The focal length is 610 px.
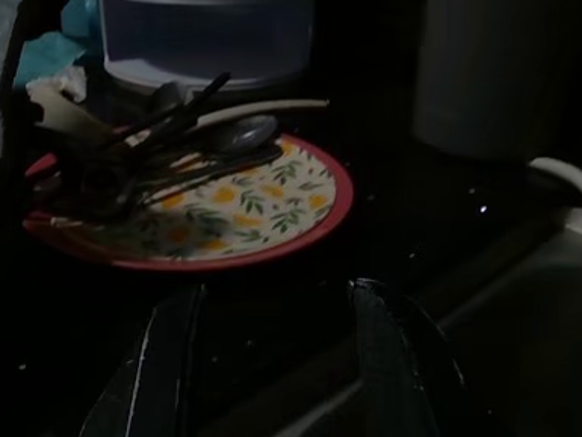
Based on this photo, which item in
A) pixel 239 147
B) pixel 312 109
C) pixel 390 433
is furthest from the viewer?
pixel 312 109

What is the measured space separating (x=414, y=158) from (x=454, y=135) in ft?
0.110

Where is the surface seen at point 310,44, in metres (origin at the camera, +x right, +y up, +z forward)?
(0.018, 0.180, 0.641)

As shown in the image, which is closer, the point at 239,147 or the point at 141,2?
the point at 239,147

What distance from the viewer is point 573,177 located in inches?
17.83

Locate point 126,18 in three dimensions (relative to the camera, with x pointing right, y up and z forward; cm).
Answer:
(-17.3, 20.8, 62.6)

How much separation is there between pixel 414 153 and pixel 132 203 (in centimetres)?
23.2

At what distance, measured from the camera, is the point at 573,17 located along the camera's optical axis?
0.431 m

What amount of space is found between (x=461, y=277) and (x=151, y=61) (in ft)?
1.355

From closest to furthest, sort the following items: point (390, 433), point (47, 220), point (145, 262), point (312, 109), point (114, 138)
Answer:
point (390, 433) < point (145, 262) < point (47, 220) < point (114, 138) < point (312, 109)

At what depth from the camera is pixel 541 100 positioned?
1.497 ft

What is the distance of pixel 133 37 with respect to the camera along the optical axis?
2.094 ft

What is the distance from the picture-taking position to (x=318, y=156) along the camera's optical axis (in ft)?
1.459

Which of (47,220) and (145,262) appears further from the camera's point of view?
(47,220)

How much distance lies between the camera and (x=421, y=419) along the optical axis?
0.077 meters

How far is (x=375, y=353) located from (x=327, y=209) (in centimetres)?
28.1

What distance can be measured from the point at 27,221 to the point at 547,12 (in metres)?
0.360

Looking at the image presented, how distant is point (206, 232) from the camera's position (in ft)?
1.189

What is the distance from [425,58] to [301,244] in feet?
0.742

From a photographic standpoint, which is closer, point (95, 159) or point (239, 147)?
point (95, 159)

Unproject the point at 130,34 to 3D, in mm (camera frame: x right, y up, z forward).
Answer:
(-171, 196, 637)

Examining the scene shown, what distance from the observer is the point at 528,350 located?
1.399 feet

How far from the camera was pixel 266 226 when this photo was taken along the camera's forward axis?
1.216ft
